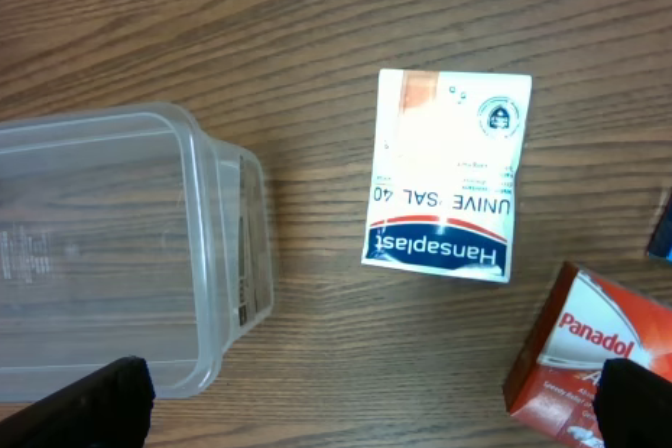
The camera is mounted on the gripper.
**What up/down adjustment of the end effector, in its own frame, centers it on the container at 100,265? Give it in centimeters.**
down 9.8 cm

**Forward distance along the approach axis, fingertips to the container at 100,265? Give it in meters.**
0.210 m

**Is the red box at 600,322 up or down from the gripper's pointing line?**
down

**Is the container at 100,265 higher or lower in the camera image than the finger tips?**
higher

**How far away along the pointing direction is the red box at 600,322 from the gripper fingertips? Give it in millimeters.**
123 mm

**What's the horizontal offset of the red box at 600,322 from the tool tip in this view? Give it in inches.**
right 4.7 in

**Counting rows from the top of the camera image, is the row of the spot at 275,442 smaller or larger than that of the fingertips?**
larger

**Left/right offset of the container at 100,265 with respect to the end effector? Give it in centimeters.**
left 18.9 cm

